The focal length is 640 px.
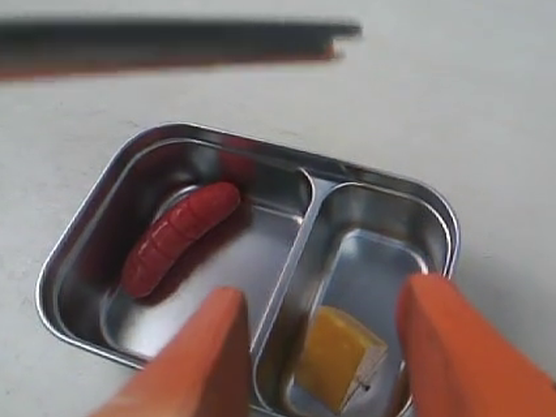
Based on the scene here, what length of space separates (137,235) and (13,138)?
159 millimetres

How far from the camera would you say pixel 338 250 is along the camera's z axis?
43.0 centimetres

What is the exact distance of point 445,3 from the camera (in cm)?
55.4

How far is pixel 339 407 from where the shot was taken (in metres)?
0.369

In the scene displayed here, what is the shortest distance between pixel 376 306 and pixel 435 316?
1.037ft

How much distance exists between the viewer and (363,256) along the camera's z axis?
16.82 inches

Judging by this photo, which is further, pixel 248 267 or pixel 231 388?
pixel 248 267

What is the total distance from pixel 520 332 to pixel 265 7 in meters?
0.354

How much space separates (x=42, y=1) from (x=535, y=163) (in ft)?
1.521

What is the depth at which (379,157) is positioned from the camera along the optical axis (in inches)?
18.81

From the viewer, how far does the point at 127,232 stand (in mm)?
432

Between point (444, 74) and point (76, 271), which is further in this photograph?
point (444, 74)

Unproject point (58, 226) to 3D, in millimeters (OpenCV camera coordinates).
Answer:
(-157, 12, 478)

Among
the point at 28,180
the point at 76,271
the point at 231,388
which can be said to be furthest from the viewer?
the point at 28,180

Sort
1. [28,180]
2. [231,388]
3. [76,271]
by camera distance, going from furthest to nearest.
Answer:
[28,180] > [76,271] > [231,388]

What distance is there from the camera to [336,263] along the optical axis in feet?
1.401

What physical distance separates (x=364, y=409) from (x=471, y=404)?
320mm

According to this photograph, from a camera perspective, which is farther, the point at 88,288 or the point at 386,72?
the point at 386,72

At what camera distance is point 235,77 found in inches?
21.00

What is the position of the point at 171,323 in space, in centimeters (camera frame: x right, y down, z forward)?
(-6.7, 7.3, 42.2)

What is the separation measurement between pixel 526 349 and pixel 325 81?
0.841 feet

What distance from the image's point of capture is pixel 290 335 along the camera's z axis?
1.285 ft

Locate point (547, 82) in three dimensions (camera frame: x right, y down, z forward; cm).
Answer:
(21.5, -10.0, 49.7)
